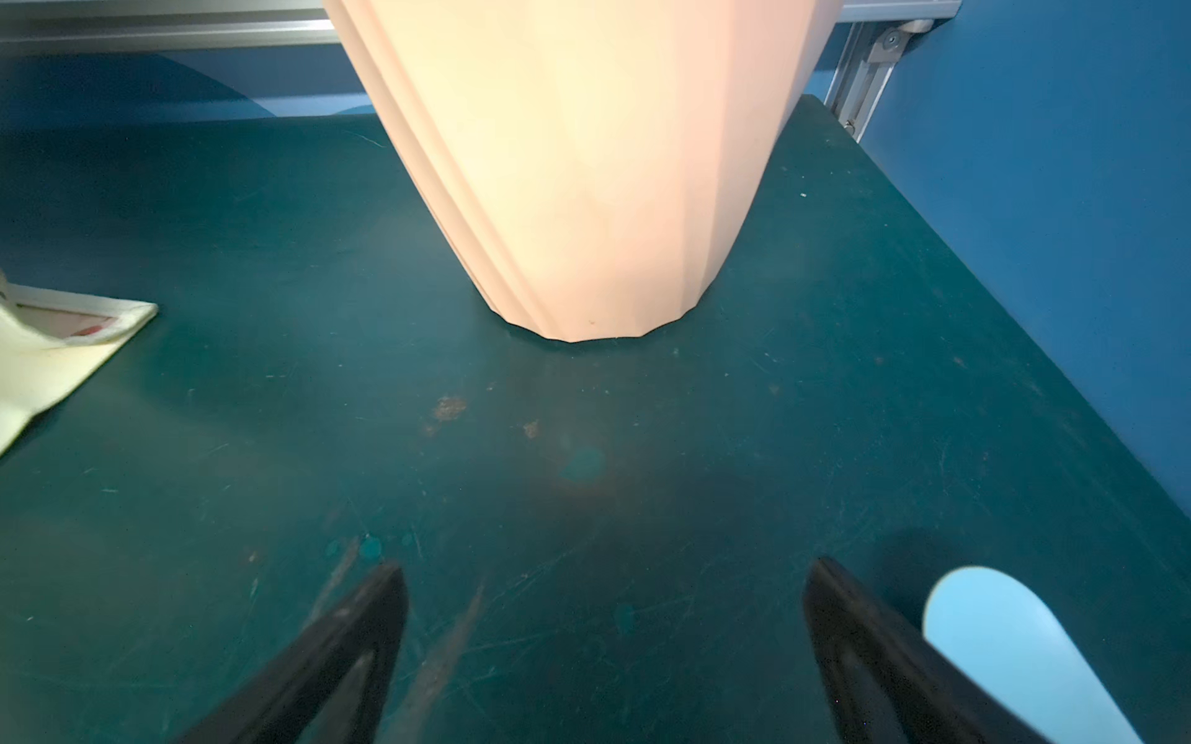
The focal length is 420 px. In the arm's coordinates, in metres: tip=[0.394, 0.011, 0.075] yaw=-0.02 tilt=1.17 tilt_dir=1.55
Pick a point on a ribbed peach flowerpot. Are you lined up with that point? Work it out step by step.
Ribbed peach flowerpot: pixel (579, 160)
Where the gripper would land if lowered straight down: (597, 638)
Error right in the image ≈ -0.006 m
Error up in the image ≈ 0.106 m
Image right, in the arm's axes = (cos(yaw), sin(yaw)) = (cos(-0.02), sin(-0.02)) = (1.000, -0.020)
Image up, in the arm's axes = (-sin(yaw), cos(yaw)) = (0.020, 1.000)
Move = error right * image right + error up * image up = -0.006 * (1.000, -0.020) + 0.106 * (0.020, 1.000) = (-0.004, 0.106) m
New position = tip + move = (0.394, 0.011) + (-0.004, 0.106) = (0.390, 0.117) m
Length of the move = sqrt((-0.004)^2 + 0.106^2) = 0.106 m
Lined up (within 0.02 m)? 0.106 >= 0.02, so no
